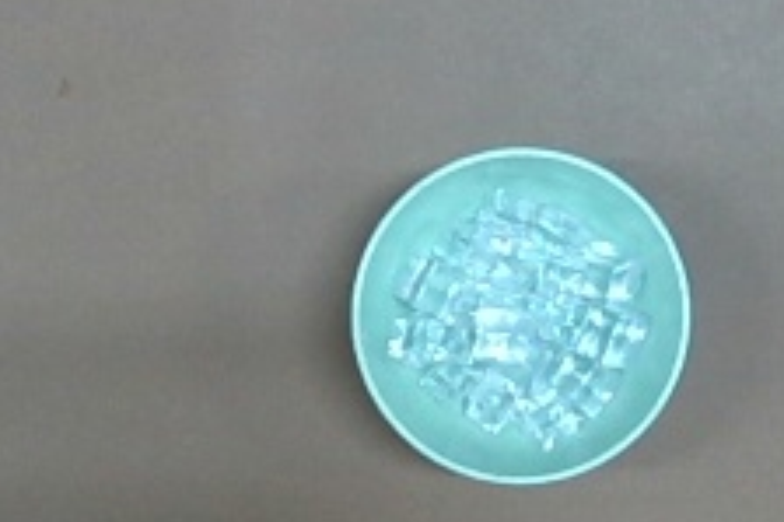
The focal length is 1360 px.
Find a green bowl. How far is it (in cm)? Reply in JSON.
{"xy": [554, 180], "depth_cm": 55.8}
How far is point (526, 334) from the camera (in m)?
0.571
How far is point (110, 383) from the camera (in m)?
0.599
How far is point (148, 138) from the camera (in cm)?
59.0
